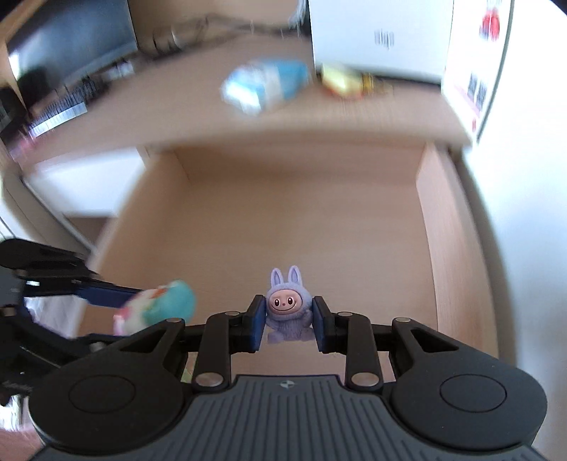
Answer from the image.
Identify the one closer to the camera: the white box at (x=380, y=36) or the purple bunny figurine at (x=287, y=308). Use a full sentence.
Between the white box at (x=380, y=36) and the purple bunny figurine at (x=287, y=308), the one closer to the camera is the purple bunny figurine.
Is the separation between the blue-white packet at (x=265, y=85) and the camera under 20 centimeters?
No.
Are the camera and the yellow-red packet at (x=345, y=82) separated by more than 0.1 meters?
Yes.
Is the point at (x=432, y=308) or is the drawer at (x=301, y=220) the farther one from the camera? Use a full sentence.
Depth comparison of the point at (x=432, y=308) and the drawer at (x=301, y=220): the farther is the drawer at (x=301, y=220).
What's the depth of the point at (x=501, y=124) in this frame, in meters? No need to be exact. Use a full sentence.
The camera is separated from the point at (x=501, y=124) by 0.21 meters.
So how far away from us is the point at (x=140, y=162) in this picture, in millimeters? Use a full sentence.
The estimated depth of the point at (x=140, y=162) from the camera is 364 millimeters.
